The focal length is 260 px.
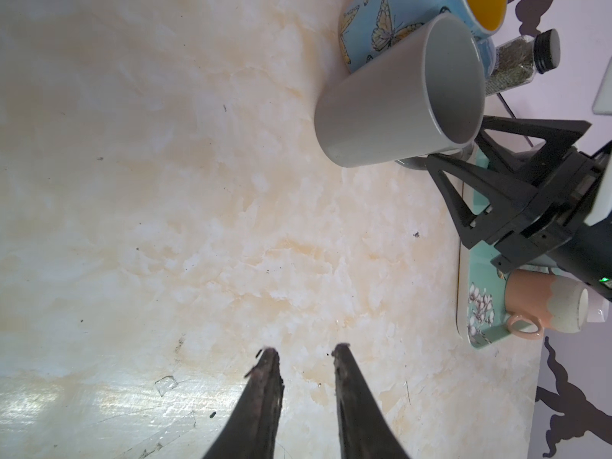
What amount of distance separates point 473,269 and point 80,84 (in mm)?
509

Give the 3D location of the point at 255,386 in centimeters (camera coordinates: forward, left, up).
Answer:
(8.2, 1.6, -4.6)

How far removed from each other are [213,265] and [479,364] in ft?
1.598

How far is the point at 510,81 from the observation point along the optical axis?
0.329m

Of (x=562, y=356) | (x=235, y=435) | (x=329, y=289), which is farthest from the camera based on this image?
(x=562, y=356)

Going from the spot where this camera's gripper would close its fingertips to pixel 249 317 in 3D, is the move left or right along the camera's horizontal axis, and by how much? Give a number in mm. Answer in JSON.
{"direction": "left", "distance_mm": 46}

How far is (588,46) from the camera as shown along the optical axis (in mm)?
395

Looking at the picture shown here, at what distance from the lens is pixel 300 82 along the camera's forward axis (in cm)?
23.2

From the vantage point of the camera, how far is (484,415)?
47.2 cm

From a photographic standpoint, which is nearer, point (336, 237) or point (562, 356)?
point (336, 237)

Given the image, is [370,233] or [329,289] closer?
[329,289]

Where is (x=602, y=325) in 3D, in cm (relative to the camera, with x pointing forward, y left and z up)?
(61.6, -69.6, -21.1)

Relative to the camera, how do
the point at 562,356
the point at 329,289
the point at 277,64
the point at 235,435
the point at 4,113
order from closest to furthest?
1. the point at 235,435
2. the point at 4,113
3. the point at 277,64
4. the point at 329,289
5. the point at 562,356

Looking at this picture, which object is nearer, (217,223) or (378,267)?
(217,223)

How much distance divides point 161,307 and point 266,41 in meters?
0.214

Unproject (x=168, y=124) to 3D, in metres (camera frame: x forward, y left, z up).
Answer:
(0.176, 0.097, 0.069)

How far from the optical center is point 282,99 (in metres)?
0.223

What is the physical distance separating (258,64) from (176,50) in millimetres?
63

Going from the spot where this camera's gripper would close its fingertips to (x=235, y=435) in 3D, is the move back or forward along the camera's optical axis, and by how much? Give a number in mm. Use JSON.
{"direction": "back", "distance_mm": 30}

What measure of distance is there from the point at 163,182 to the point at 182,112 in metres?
0.049

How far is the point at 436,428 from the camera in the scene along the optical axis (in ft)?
1.267

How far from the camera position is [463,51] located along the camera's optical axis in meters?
0.182

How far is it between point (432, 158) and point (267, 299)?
18.1cm

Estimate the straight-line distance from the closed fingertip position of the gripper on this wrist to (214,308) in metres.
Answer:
0.127

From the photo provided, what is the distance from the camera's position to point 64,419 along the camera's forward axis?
0.516 ft

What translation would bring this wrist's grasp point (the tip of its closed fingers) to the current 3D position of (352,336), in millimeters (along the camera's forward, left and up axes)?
(189, -53, -61)

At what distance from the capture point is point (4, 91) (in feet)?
0.438
